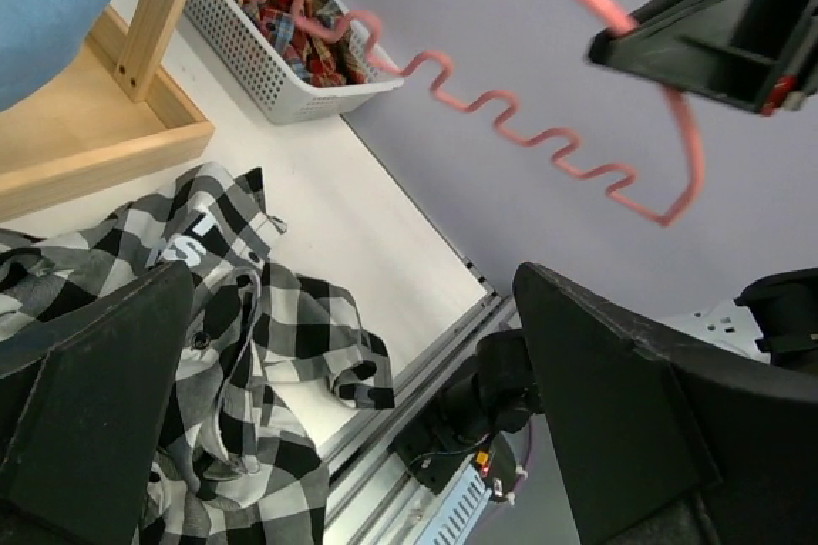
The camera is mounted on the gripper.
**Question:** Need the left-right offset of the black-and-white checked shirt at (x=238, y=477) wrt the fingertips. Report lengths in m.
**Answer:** I'd say 0.095 meters to the left.

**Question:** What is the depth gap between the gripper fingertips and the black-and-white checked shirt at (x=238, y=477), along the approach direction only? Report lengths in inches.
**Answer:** Something like 1.3 inches.

